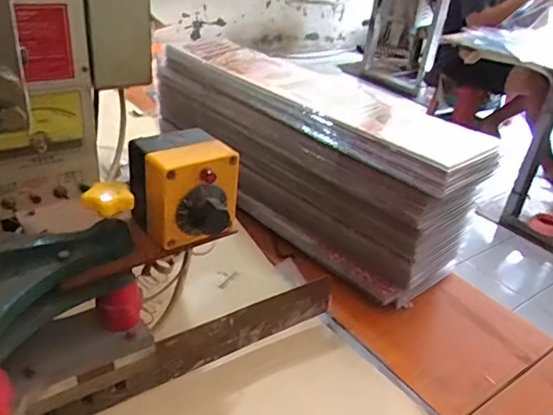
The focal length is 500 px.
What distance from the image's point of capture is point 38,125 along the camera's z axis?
0.570m

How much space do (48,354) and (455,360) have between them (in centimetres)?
44.5

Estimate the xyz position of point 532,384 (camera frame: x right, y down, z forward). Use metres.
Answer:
(0.293, 0.203, 0.569)

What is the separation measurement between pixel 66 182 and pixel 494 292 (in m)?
2.313

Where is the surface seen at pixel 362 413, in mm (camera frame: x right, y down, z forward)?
(88, 212, 510)

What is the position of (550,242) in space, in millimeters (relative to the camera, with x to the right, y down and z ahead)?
(1330, 173, 2415)

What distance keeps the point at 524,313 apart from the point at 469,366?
1.717 meters

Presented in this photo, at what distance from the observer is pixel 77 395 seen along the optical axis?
40.0 centimetres

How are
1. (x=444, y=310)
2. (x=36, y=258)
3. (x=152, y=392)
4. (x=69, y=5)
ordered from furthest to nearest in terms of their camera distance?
(x=444, y=310) > (x=69, y=5) > (x=152, y=392) > (x=36, y=258)

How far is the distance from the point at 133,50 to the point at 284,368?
1.369ft

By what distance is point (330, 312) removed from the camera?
636 millimetres

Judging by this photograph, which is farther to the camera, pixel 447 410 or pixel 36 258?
pixel 447 410

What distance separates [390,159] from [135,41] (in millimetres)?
339

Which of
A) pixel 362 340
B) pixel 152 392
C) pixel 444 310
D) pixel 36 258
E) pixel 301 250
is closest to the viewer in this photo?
pixel 36 258

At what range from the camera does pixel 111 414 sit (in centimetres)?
46.7

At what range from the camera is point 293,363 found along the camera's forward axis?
21.93 inches

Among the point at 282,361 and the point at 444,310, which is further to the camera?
the point at 444,310

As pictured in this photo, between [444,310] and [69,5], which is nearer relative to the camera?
[69,5]

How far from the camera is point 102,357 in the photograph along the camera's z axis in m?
0.413

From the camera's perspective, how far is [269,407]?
0.500m

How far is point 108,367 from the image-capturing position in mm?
415

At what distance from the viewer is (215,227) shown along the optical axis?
410mm

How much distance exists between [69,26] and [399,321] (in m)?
0.524
